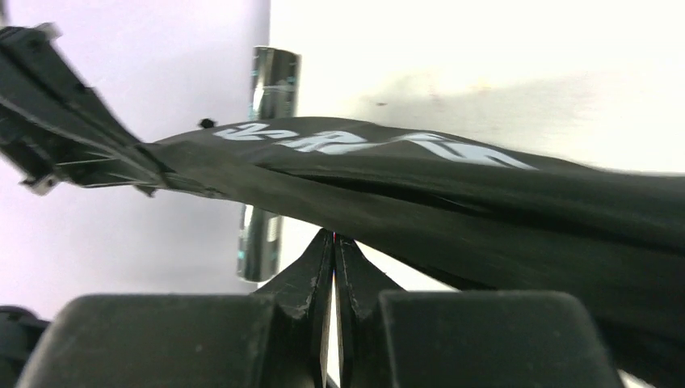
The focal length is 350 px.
Distance, pixel 501,82 to pixel 106,42, in meters? Return JSON.
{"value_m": 0.635}
Which one's further back, pixel 486,127 or pixel 309,258? Return JSON.
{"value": "pixel 486,127"}
What distance separates pixel 501,82 from the camera, in meters? Return JSON.
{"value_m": 0.248}
What's the range from the camera to pixel 119,128, in meters? Return JSON.
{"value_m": 0.240}
distance from camera to pixel 132,241, in meters? Return JSON.
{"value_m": 0.664}
